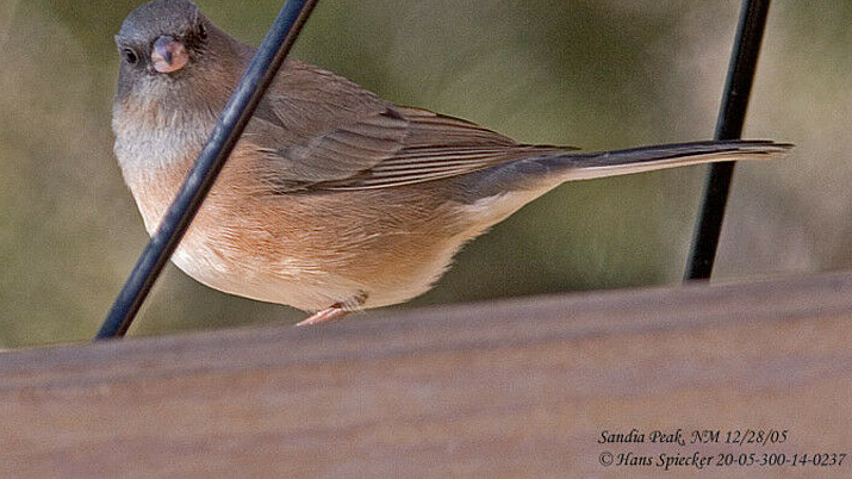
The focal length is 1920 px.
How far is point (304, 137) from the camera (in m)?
0.391
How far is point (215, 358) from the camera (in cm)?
23.9
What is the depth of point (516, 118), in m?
0.424
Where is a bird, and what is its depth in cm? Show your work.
Location: (327, 173)
Edge pixels: (117, 140), (779, 154)
Span in the image = sqrt((779 - 117)^2 + (154 - 140)^2) = 662 px
Physical span ≈ 13.2 cm
Depth = focal length * physical span / span in the image = 1920 * 13.2 / 662 = 38.3 cm
